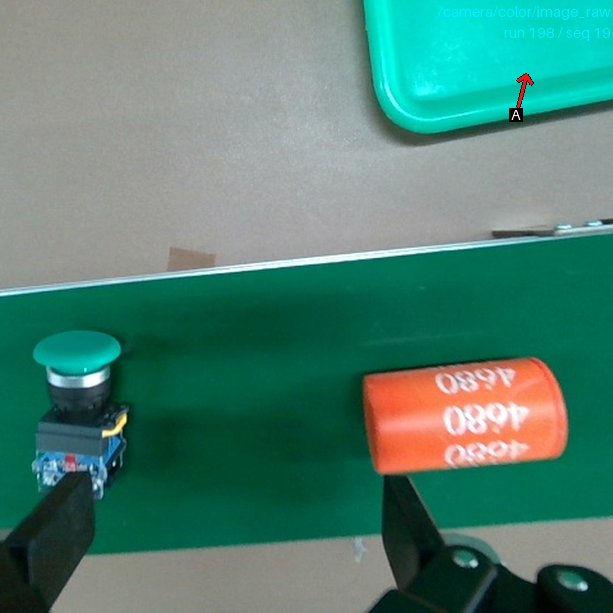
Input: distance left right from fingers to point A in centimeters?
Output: 15.9 centimetres right
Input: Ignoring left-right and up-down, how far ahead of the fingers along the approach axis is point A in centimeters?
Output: about 14.2 centimetres
